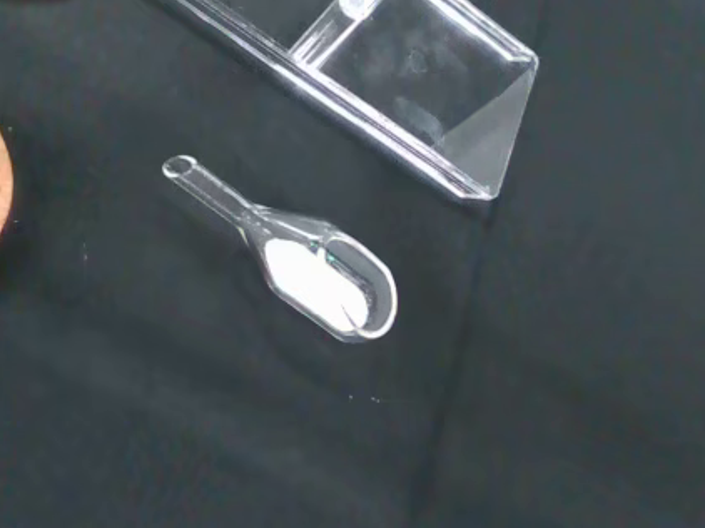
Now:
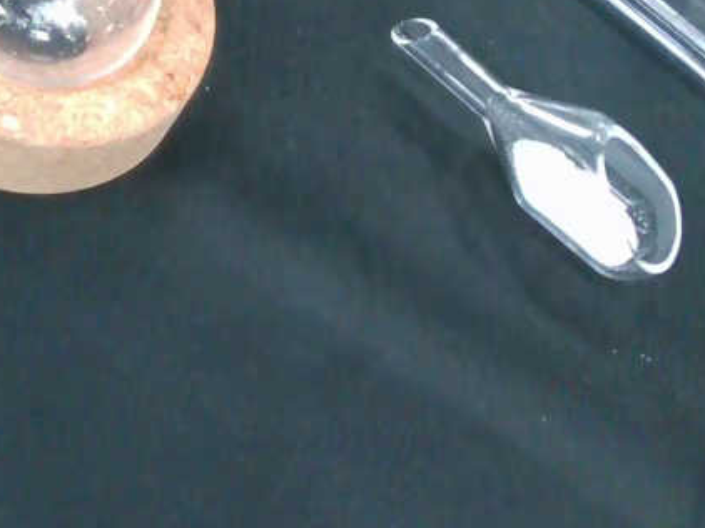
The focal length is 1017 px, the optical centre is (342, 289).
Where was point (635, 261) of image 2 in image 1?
[356, 330]
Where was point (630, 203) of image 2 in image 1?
[359, 284]
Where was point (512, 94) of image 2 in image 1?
[257, 209]
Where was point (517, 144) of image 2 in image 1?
[268, 243]
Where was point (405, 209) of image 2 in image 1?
[179, 301]
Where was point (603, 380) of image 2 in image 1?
[341, 420]
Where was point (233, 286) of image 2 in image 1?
[39, 373]
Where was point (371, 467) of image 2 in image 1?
[153, 502]
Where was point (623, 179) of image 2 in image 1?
[351, 268]
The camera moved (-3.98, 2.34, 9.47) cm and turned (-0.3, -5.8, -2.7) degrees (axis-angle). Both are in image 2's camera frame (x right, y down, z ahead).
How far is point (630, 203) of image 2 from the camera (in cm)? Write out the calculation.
Match in image 1: (359, 284)
Lens distortion: small
Corrected for the turn = (359, 284) rotated by (0.3, 5.8, 2.7) degrees = (463, 282)
Parallax in x = 463 - 630 = -167 px
Pixels from centre = 463 - 342 = 121 px
Depth = (focal length * move right - pixels from centre * move ahead) / parallax = (1017 * (-3.98) - 121 * 9.47) / (-167) = (-4047.66 - 1145.87) / (-167) = -5193.53 / (-167) = 31.1 cm
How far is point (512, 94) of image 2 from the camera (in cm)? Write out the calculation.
Match in image 1: (257, 209)
Lens distortion: small
Corrected for the turn = (257, 209) rotated by (0.3, 5.8, 2.7) degrees = (364, 202)
Parallax in x = 364 - 512 = -148 px
Pixels from centre = 364 - 342 = 22 px
Depth = (focal length * move right - pixels from centre * move ahead) / parallax = (1017 * (-3.98) - 22 * 9.47) / (-148) = (-4047.66 - 208.34) / (-148) = -4256 / (-148) = 28.8 cm
